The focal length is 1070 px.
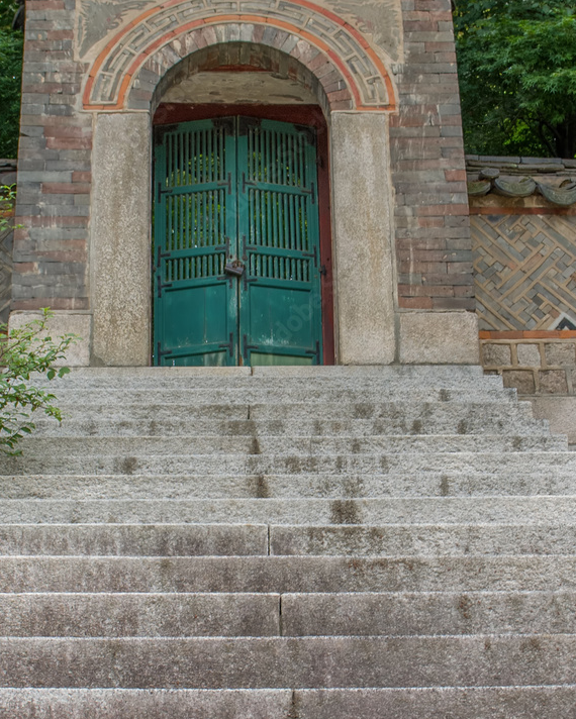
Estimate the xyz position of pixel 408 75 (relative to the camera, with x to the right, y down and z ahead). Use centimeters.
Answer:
(107, -252, 949)

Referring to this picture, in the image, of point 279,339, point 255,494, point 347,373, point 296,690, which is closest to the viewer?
point 296,690

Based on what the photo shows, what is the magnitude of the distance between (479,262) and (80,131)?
3716 millimetres

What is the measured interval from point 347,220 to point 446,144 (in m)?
1.12

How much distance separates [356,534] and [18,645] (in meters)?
1.66

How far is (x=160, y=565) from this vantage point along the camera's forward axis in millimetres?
4646

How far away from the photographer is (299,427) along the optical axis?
6.60 metres

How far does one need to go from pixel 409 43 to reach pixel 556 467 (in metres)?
4.93

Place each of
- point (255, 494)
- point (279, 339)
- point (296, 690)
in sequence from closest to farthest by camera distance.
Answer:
point (296, 690), point (255, 494), point (279, 339)

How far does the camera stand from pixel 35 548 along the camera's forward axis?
493 cm

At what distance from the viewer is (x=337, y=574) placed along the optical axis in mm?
4658

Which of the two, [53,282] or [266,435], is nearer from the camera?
[266,435]

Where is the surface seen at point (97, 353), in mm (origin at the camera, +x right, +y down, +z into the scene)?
(-1539, -45, 8654)

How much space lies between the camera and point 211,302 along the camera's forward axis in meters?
10.3

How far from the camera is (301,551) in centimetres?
494

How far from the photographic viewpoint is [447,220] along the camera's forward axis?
913 cm

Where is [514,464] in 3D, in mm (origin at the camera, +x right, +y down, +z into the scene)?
(1274, 587, 6076)

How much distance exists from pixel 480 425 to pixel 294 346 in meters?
3.79

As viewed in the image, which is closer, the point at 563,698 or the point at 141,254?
the point at 563,698

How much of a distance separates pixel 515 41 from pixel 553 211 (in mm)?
2955

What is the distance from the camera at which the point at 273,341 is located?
33.7ft

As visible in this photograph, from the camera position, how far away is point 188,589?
15.1 feet
